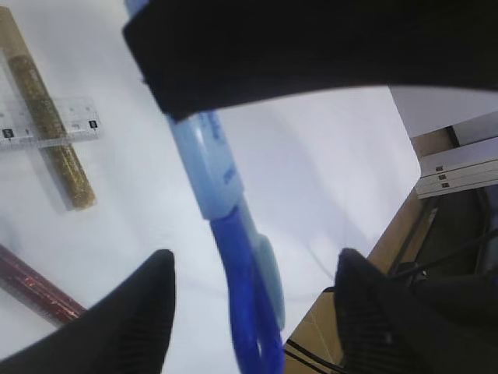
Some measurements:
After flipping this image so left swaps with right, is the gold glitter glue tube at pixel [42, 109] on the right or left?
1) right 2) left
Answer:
1
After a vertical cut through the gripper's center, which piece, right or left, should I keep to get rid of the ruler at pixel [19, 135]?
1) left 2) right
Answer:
2
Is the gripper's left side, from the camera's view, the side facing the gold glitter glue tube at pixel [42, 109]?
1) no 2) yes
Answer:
2
